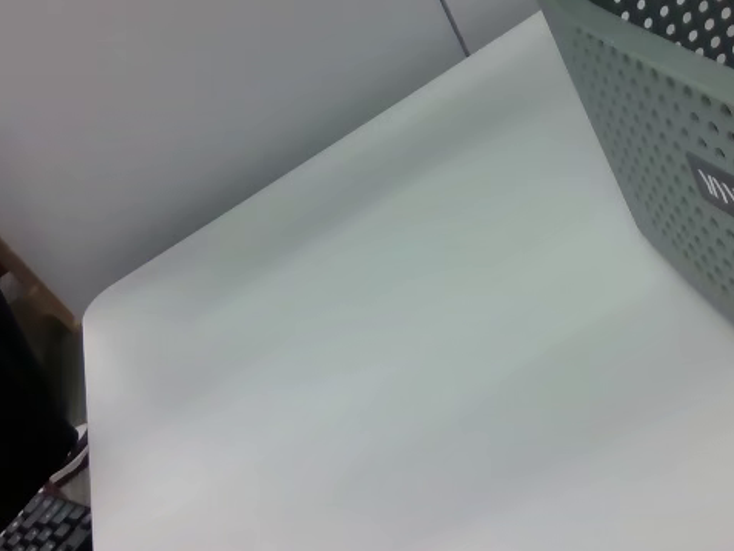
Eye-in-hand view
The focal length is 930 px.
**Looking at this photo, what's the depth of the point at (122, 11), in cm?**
about 67.5 cm

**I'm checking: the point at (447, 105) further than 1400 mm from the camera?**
nope

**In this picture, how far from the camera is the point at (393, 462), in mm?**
about 434 mm

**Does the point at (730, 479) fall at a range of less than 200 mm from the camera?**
nope

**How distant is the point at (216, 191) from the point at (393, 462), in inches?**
about 15.0 in

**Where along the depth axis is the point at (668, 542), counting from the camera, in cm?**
about 33.5 cm

